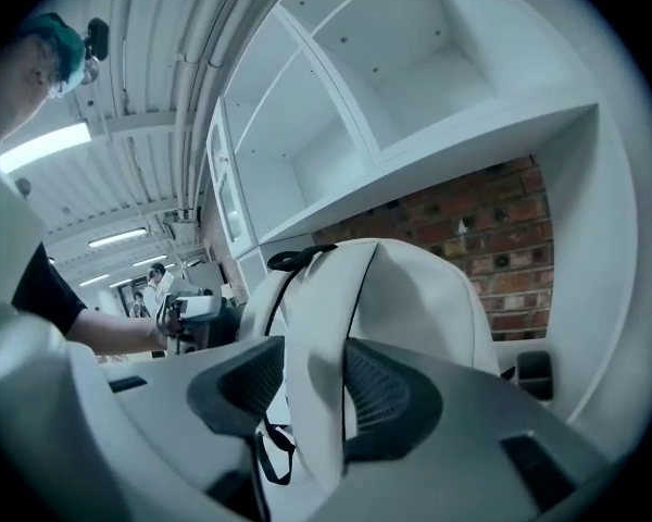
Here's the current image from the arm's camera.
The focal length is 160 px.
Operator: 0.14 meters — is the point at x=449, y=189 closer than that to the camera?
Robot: no
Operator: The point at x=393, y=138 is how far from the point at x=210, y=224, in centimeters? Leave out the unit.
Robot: 301.2
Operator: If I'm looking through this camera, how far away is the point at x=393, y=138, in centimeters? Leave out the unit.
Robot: 23.2
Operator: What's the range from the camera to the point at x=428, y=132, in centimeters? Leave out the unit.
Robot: 13.1
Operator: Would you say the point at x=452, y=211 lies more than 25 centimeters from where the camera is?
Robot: yes
